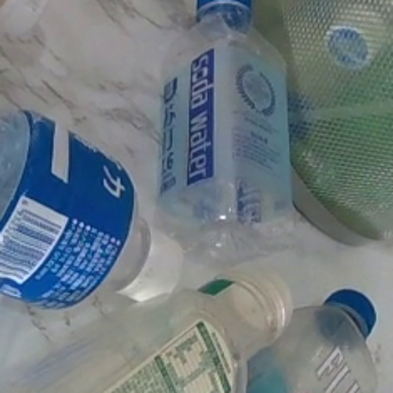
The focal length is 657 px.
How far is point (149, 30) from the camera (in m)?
0.38
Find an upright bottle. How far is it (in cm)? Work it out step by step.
Location: (221, 127)
Endpoints: (161, 120), (288, 120)
Span in the image = 288 - 161 = 127 px
Physical span ≈ 6.6 cm
Distance = focal length × physical span / span in the image = 657 × 6.6 / 127 = 34.1 cm
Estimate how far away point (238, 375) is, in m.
0.26
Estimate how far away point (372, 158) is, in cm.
38.1
